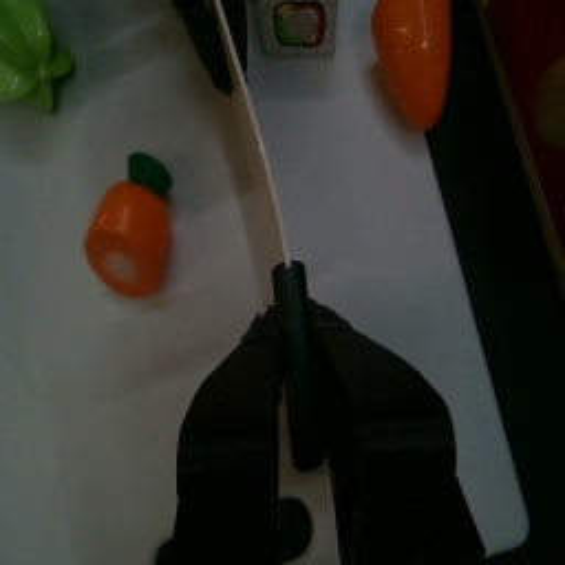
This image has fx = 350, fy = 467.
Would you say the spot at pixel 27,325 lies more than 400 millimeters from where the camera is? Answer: no
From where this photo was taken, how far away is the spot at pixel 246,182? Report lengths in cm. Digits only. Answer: 19.0
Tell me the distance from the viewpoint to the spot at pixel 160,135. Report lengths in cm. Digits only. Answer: 19.8
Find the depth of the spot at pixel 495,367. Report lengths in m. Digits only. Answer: 0.166
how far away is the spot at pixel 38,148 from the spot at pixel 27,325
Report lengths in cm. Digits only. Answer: 7.9
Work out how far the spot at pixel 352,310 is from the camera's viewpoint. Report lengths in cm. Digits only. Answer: 17.6
